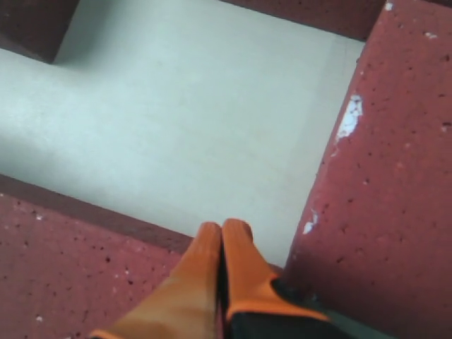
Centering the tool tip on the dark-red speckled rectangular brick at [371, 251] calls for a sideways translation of 2.0 in right.
